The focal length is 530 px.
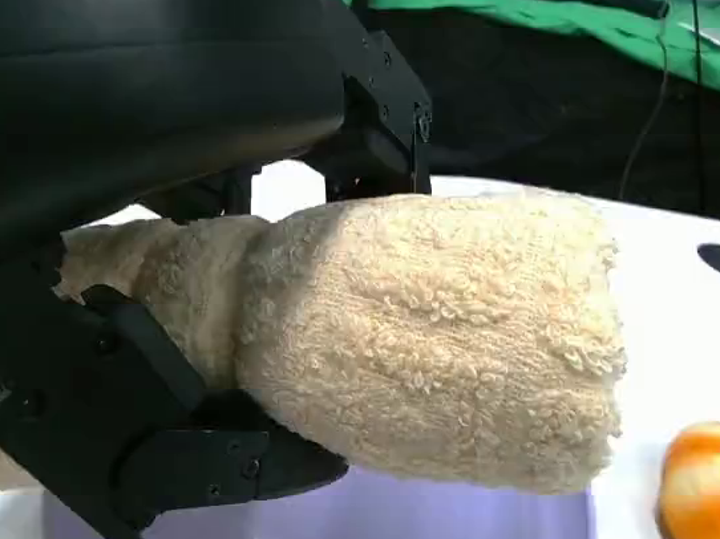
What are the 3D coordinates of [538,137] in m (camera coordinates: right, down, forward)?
(0.247, -0.184, 0.724)

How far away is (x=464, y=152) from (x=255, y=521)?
2.140 feet

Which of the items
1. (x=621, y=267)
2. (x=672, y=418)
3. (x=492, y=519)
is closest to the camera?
(x=492, y=519)

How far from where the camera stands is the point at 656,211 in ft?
1.513

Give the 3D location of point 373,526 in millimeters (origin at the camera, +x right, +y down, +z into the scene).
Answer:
(5, 96, 196)

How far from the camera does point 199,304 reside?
0.096 metres

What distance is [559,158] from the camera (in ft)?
2.395

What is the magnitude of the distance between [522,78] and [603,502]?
0.605m

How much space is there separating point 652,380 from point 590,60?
1.709ft

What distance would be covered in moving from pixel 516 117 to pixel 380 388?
2.326 ft

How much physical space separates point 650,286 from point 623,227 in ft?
0.270

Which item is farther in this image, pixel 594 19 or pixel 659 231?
pixel 594 19

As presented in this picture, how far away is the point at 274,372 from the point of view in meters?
0.089

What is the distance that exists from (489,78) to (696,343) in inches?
19.54

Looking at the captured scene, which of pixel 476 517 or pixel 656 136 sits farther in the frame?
pixel 656 136

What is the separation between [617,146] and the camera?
0.707m

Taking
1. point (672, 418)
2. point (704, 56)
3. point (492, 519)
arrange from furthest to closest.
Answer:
point (704, 56)
point (672, 418)
point (492, 519)

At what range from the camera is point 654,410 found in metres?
0.266

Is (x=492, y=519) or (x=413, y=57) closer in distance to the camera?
(x=492, y=519)

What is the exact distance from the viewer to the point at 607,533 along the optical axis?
0.208 metres

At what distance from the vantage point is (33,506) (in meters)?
0.189

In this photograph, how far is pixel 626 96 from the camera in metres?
0.674

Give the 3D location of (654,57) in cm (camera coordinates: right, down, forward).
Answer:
(36.5, -26.4, 64.5)
